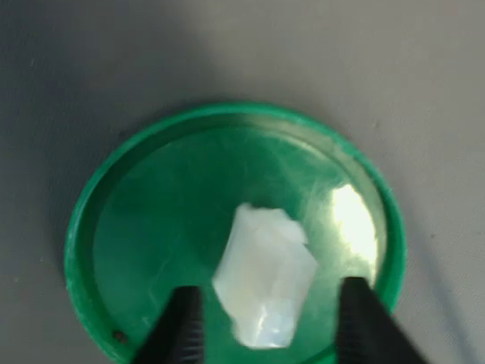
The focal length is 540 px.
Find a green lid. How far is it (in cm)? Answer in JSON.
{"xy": [150, 222], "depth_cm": 13.8}
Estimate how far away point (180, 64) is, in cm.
12.6
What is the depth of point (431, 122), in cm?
13.4
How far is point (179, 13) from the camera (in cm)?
12.2
